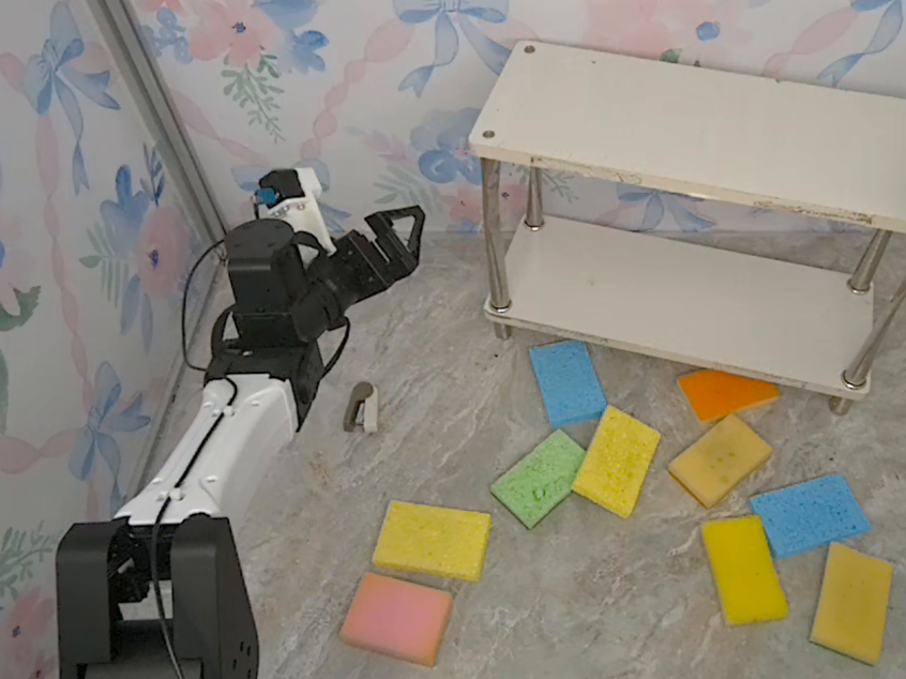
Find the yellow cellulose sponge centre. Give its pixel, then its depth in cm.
(613, 470), 95.7 cm
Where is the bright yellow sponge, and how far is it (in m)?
(743, 556), 0.909 m
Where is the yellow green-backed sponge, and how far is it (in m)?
(851, 619), 0.853 m
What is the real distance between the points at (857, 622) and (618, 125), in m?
0.589
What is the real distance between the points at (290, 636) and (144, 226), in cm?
57.7
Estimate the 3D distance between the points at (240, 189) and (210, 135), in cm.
9.7
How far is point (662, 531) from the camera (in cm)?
93.3
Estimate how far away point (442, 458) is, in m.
0.994
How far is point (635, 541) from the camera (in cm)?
92.9
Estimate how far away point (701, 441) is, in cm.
99.6
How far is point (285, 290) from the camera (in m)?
0.672
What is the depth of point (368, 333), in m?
1.116
